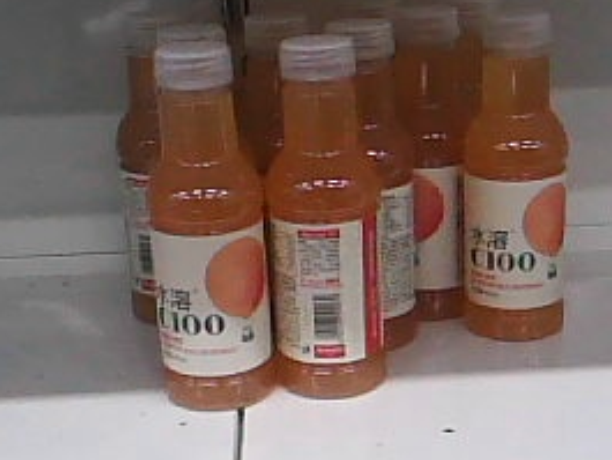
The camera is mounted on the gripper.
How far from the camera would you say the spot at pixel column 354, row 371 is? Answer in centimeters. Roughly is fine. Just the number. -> 64
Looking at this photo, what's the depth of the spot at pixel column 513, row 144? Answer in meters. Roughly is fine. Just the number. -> 0.68
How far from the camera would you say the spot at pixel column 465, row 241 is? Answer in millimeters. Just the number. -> 721
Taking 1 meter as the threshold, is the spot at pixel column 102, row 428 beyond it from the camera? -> no
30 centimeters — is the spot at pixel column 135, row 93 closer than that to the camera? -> no
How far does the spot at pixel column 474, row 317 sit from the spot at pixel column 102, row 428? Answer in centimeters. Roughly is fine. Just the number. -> 24
